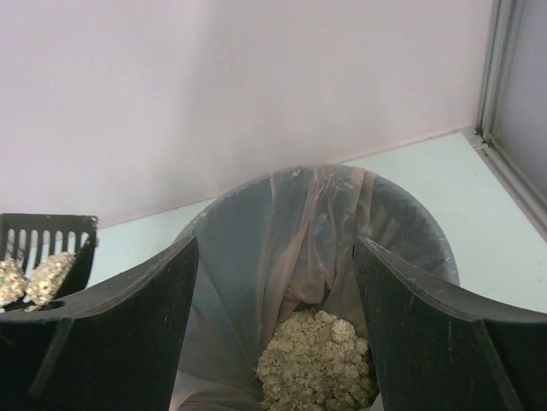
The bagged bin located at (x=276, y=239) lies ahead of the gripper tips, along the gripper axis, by 0.115 m.
